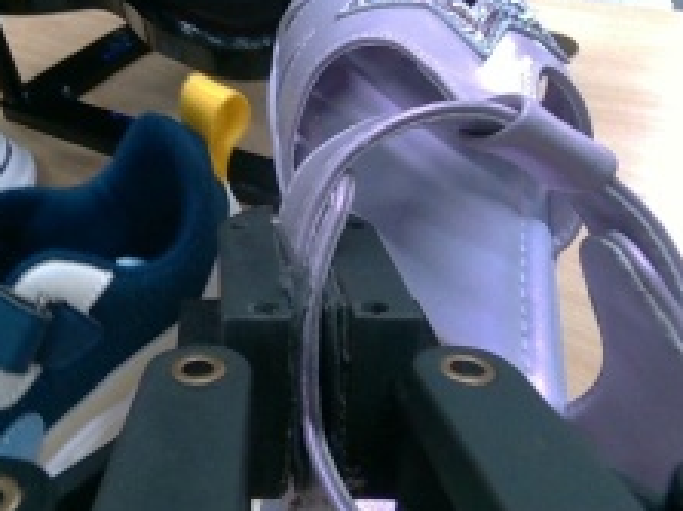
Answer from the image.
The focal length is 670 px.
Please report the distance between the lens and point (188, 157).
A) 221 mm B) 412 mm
A
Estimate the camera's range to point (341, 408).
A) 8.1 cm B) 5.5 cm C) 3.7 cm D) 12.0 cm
A
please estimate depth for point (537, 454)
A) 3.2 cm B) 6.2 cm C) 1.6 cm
B
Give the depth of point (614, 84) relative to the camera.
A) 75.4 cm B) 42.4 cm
B
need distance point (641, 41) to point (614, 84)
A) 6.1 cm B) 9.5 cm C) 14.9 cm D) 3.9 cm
A
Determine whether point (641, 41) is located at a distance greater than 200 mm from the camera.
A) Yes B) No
A
